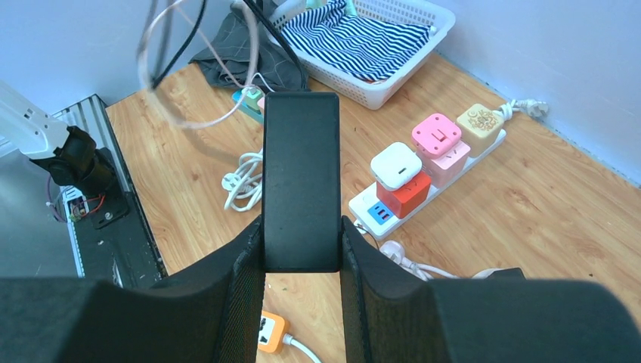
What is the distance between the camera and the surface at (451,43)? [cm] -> 70.9 cm
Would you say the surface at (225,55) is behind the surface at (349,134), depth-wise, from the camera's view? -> yes
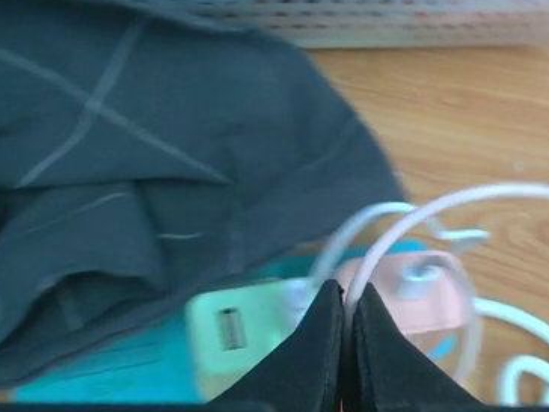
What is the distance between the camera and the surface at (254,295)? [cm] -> 19.8 cm
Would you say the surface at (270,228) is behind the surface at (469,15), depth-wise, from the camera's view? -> no
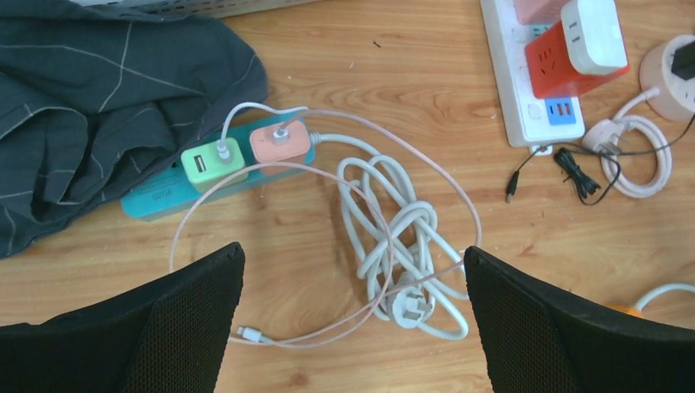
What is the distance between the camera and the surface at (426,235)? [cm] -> 34.2 cm
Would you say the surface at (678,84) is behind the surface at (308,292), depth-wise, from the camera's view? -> yes
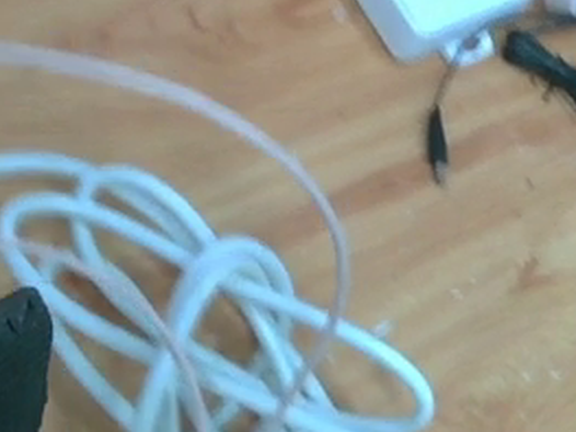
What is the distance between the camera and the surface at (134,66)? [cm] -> 40.4 cm
